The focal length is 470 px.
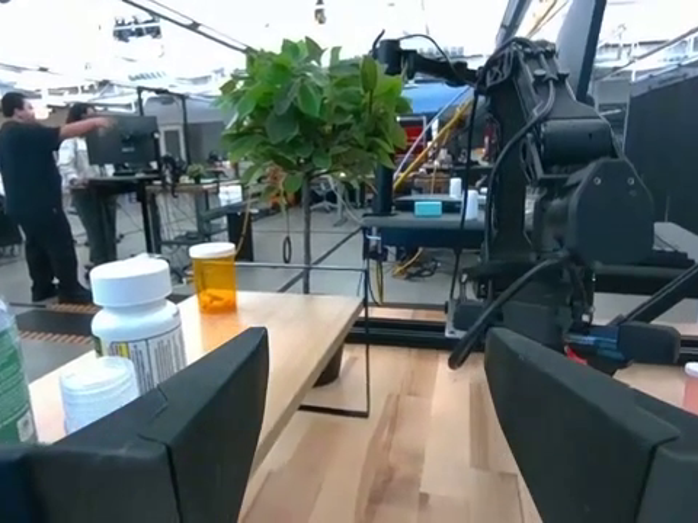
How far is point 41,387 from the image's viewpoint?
324 mm

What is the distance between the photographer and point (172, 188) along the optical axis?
14.503 feet

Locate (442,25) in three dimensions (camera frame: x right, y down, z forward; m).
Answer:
(0.898, -2.273, 4.559)

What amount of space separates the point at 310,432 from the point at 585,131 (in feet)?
1.33

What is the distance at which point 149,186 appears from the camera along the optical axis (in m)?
4.16

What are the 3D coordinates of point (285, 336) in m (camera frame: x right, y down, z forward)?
(-0.056, 0.066, 0.411)

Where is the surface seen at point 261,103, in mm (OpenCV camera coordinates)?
(-93, -165, 493)

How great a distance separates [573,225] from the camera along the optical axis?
35.3 cm

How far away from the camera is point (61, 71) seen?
5112mm

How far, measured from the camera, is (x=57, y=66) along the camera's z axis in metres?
5.09

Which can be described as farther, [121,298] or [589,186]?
[589,186]

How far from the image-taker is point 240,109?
1.651ft

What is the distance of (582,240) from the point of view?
350 mm

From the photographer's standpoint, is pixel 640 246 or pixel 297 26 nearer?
pixel 640 246

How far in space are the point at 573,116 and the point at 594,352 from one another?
213 mm

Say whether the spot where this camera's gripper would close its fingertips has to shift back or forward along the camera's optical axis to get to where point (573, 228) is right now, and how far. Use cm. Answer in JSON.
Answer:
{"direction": "forward", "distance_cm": 24.4}

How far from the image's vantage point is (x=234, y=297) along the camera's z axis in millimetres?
489

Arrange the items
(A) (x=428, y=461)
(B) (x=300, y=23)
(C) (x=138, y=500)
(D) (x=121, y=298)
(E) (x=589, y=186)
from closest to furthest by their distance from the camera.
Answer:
(C) (x=138, y=500)
(D) (x=121, y=298)
(E) (x=589, y=186)
(A) (x=428, y=461)
(B) (x=300, y=23)

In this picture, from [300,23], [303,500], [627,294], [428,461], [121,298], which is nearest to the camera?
[121,298]

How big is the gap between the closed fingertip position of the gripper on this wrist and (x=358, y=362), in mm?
586

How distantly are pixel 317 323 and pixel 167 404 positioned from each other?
37.7 centimetres

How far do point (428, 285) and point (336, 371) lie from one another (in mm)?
3180

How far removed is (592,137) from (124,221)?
16.809 feet

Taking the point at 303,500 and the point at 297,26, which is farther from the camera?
the point at 297,26

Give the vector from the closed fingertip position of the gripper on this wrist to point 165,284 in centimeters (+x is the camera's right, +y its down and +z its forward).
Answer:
(-11.7, -0.7, 16.7)

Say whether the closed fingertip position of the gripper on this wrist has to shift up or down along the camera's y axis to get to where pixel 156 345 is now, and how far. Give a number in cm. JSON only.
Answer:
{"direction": "down", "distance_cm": 2.9}

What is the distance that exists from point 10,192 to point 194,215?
1.88m
